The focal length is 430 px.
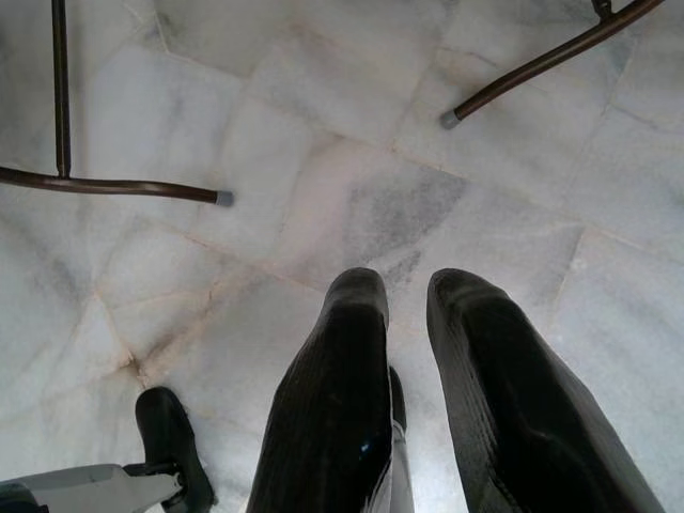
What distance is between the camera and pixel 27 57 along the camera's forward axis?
855 mm

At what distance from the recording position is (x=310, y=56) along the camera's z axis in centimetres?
76.5

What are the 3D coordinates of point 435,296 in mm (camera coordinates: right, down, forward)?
(19, 9, 90)

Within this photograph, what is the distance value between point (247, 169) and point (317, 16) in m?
0.313

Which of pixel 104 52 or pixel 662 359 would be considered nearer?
pixel 662 359

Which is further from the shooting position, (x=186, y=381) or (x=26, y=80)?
(x=26, y=80)

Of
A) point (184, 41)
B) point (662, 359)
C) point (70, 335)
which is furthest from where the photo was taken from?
point (184, 41)

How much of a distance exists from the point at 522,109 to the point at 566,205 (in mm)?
171

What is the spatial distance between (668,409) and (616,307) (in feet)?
0.487

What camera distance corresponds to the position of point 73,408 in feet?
2.254

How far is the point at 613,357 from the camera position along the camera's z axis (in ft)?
2.002

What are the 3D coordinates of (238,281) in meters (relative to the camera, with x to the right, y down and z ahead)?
(-0.168, 0.048, 0.694)

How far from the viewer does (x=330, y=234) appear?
69.2 centimetres

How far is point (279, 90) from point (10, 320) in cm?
60.6

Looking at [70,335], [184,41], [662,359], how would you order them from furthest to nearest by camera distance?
[184,41]
[70,335]
[662,359]

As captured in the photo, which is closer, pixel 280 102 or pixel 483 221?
pixel 483 221

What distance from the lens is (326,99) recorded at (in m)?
0.743

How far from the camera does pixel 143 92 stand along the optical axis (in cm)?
79.7

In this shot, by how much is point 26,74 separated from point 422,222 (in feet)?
2.708

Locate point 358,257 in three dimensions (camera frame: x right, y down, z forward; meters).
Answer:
(0.023, 0.008, 0.679)

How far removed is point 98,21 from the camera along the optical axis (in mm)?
849

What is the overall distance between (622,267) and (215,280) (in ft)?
2.031

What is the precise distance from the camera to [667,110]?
0.670 m
